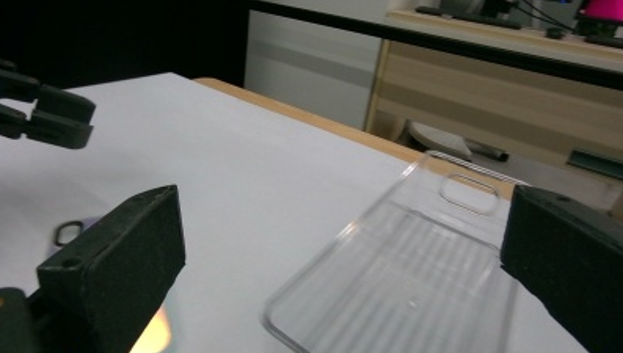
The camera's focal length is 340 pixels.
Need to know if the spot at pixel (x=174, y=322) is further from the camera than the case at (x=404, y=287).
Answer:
no
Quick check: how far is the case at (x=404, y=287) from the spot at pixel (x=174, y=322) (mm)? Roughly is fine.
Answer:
The direct distance between the case at (x=404, y=287) and the spot at pixel (x=174, y=322) works out to 171 millimetres.
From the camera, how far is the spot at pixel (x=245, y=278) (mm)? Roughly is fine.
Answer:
The depth of the spot at pixel (x=245, y=278) is 262 millimetres.
